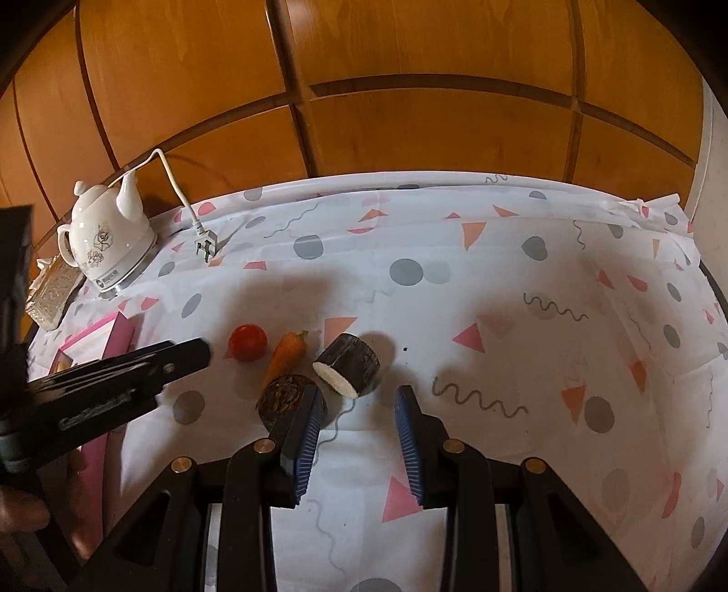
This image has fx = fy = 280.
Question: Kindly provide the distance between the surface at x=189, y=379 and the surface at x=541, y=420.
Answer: 26.2 cm.

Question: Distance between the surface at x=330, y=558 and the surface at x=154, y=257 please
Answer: 46.6 cm.

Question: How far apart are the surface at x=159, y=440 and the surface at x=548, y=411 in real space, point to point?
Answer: 28.2 cm.

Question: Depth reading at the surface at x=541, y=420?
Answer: 14.4 cm.

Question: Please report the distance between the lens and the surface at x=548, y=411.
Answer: 14.7 cm.

